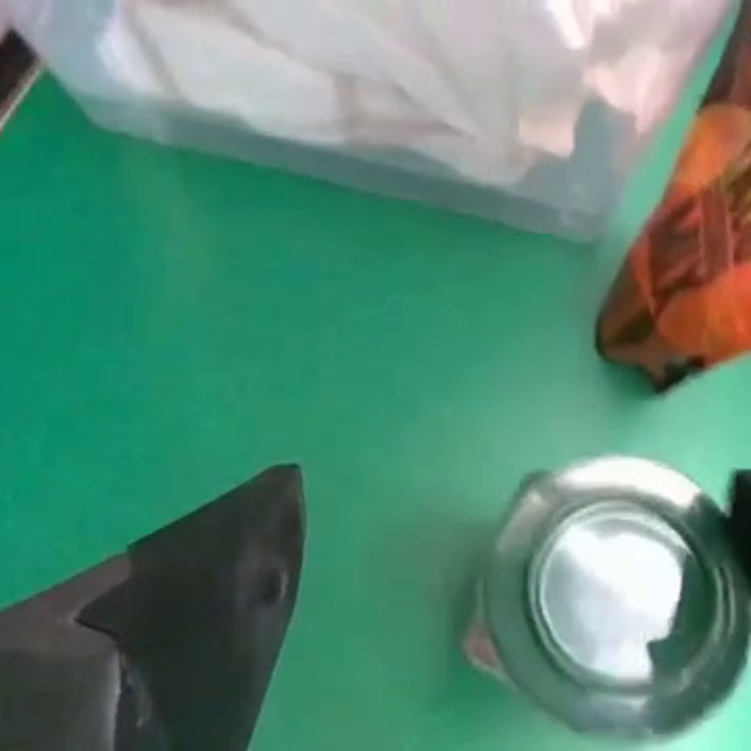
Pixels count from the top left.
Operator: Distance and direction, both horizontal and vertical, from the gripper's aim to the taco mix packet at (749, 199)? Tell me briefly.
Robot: That's 6.0 centimeters to the right and 3.9 centimeters up.
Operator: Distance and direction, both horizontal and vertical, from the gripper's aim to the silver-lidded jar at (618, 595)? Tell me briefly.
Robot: That's 1.3 centimeters to the right and 1.1 centimeters down.
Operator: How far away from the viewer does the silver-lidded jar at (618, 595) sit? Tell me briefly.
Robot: I'd say 10.2 centimeters.
